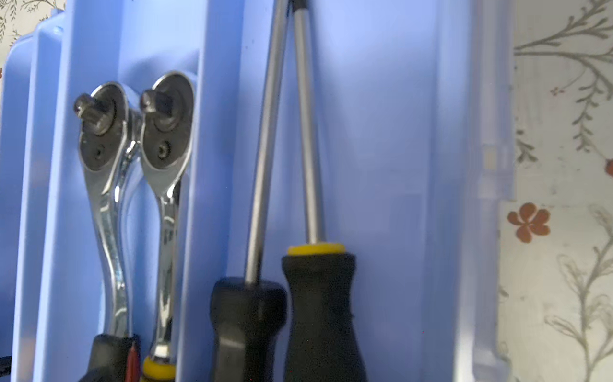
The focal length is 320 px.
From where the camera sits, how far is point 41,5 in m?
0.317

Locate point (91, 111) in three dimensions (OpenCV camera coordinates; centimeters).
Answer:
(-7.7, -2.7, 10.5)

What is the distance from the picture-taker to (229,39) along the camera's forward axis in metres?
0.105

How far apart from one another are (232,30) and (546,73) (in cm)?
15.4

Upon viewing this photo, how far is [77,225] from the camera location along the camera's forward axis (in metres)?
0.120

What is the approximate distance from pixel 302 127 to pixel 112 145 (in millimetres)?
68

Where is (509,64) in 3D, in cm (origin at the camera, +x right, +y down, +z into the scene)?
(9.6, -5.7, 18.0)

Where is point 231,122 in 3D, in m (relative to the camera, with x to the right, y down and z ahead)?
(-0.026, -0.021, 0.105)

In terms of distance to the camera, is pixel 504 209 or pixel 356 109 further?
pixel 504 209

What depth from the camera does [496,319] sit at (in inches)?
6.84

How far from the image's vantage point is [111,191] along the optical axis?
0.106m

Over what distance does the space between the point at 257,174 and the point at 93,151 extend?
6.7 centimetres

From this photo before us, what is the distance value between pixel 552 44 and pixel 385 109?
0.433 ft

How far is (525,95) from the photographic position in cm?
18.0

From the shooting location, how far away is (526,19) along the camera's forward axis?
0.599 feet

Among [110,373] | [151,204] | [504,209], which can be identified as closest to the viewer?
[110,373]

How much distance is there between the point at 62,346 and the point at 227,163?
9.9cm

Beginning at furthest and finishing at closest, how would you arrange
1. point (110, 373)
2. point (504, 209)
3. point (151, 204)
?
point (504, 209), point (151, 204), point (110, 373)

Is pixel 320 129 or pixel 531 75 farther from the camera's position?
pixel 531 75

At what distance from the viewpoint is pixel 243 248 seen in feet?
0.333

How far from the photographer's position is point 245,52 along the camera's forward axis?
0.109 meters

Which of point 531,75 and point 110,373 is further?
point 531,75

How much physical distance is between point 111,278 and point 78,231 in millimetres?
32
